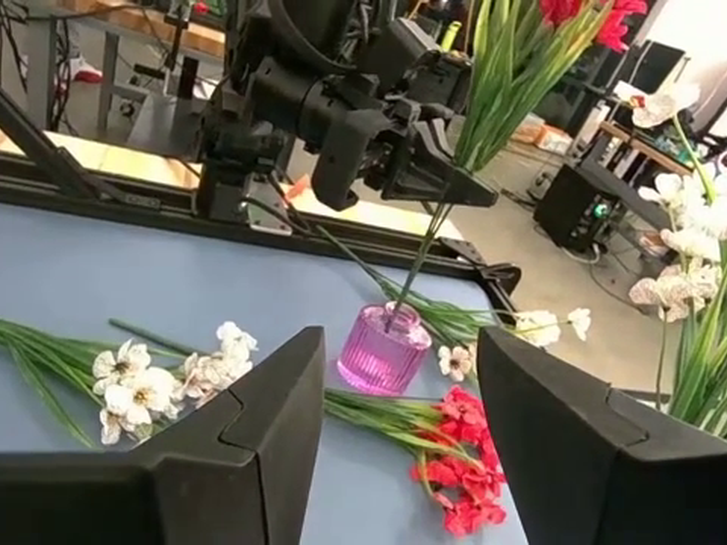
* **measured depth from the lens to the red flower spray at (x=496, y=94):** 30.5cm
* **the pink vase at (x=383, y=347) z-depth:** 42.1cm
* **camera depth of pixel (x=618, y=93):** 357.9cm
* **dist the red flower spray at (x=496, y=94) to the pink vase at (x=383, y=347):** 22.0cm
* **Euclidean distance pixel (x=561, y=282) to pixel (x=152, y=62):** 267.0cm
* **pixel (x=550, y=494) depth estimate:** 7.7cm
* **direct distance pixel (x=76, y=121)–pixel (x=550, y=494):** 264.9cm
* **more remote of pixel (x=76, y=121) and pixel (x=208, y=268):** pixel (x=76, y=121)
